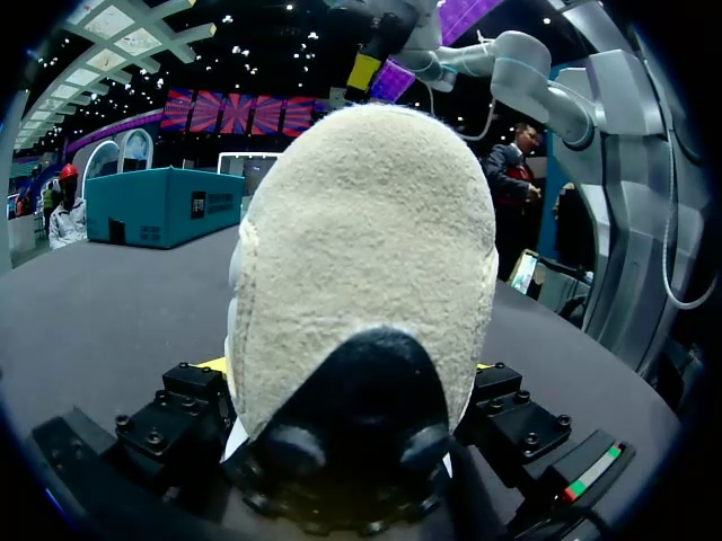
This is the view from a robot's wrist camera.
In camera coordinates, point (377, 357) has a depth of 4.2 cm.
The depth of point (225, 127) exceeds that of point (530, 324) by 362.8 cm.
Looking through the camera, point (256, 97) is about 383.6 cm away.
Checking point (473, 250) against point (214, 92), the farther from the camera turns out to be point (214, 92).
